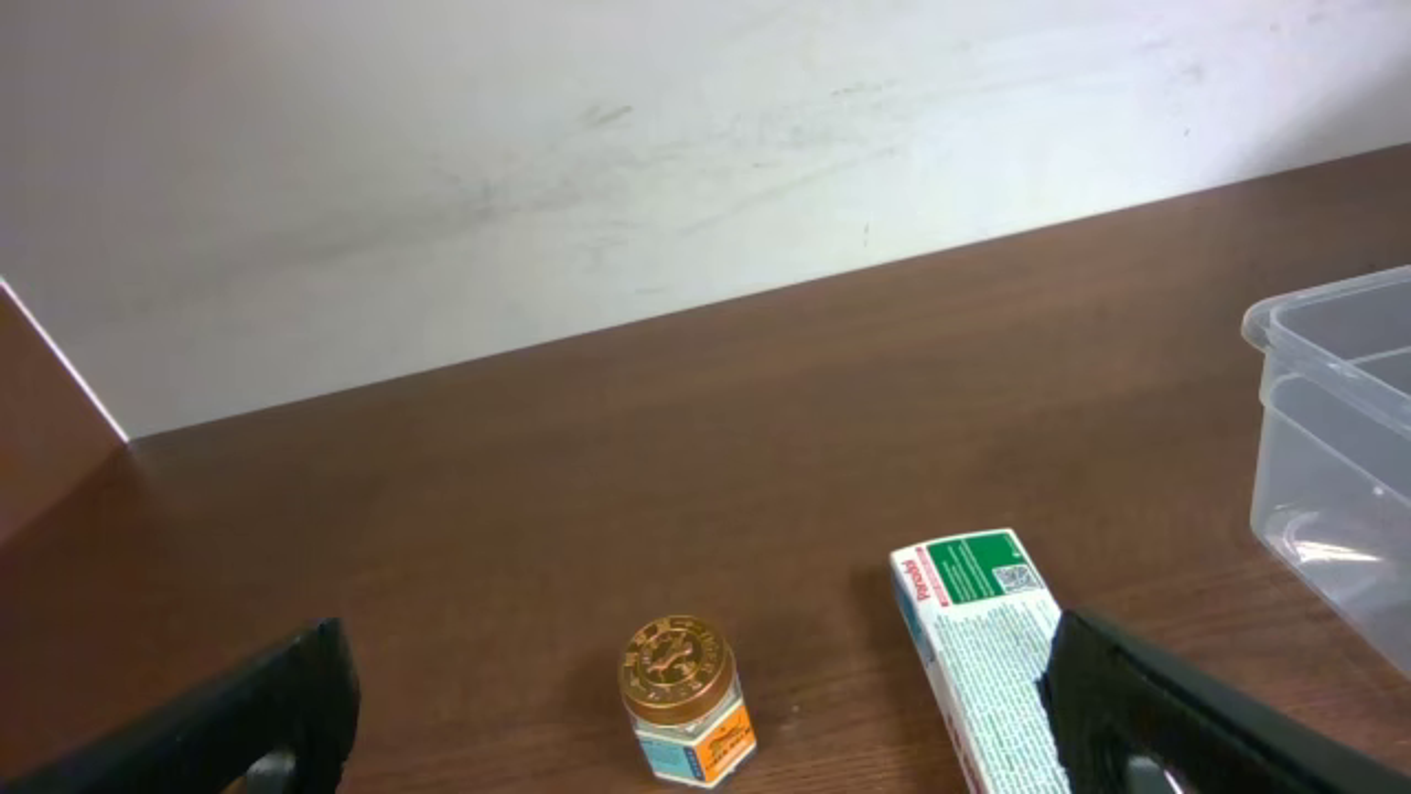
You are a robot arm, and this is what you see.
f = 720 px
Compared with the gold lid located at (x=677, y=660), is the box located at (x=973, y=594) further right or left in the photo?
Right
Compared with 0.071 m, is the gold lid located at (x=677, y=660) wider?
No
